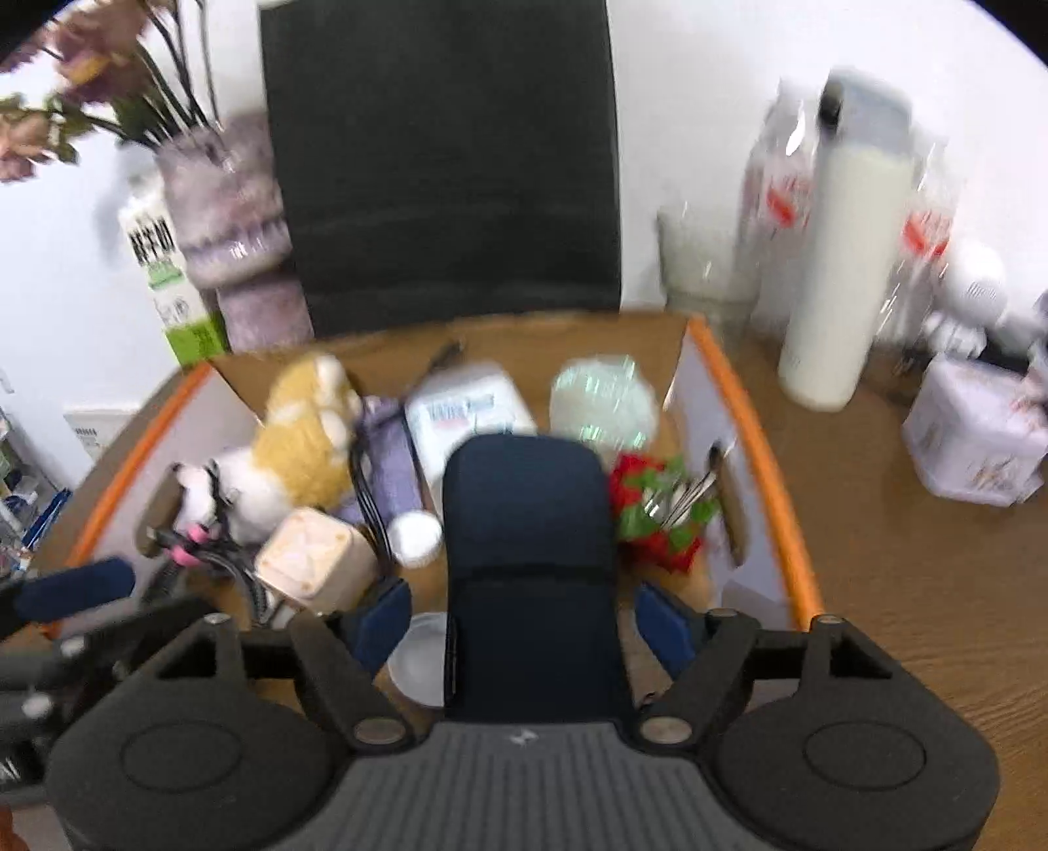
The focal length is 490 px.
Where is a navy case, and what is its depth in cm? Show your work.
Pixel: (530, 516)
Opposite edges: (448, 580), (617, 577)
Size in pixels = sqrt((617 - 448)^2 + (580 - 577)^2) = 169 px
Physical size: about 6.3 cm
Distance from the camera = focal length * physical size / size in pixels = 490 * 6.3 / 169 = 18.3 cm
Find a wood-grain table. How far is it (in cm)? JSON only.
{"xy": [917, 589], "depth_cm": 19.5}
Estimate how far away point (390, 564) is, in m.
0.233
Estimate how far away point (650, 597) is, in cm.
12.2
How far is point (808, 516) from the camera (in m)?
0.239
